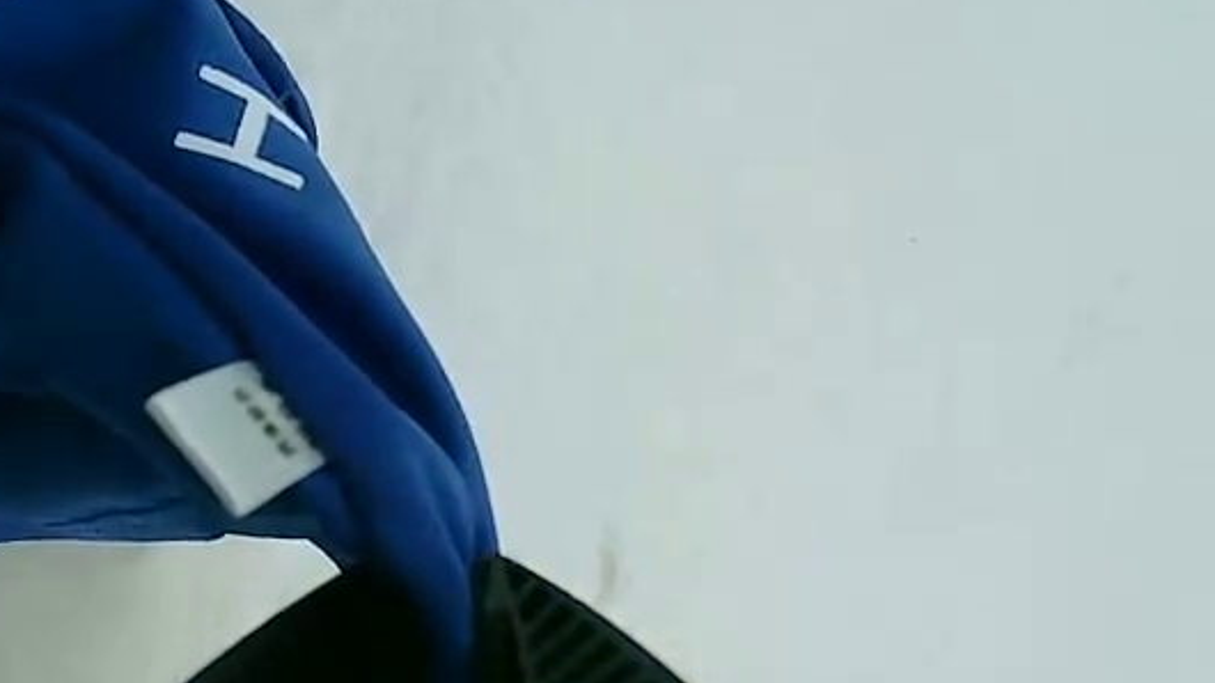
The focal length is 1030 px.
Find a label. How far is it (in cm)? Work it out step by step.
Location: (234, 432)
Opposite edges: (193, 378), (283, 491)
Span in pixels = √((283 − 193)² + (491 − 378)²) = 144 px
True span ≈ 1.7 cm
Distance from the camera = focal length × true span ÷ span in pixels = 1030 × 1.7 ÷ 144 = 12.2 cm
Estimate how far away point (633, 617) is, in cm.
26.6
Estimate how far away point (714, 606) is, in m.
0.275
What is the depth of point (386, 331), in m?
0.136
